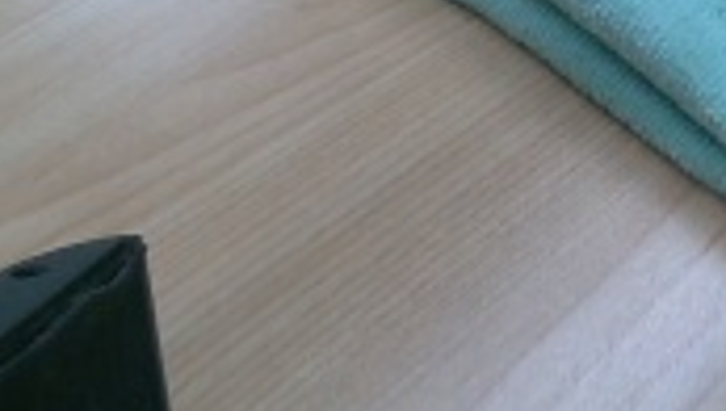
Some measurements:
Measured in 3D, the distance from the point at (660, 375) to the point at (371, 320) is 0.057 m.
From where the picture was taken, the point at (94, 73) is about 0.234 m away.
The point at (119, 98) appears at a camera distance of 0.227 m.
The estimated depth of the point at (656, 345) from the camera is 0.164 m.
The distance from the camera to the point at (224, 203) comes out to 0.204 m.
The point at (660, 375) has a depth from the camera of 0.161 m.
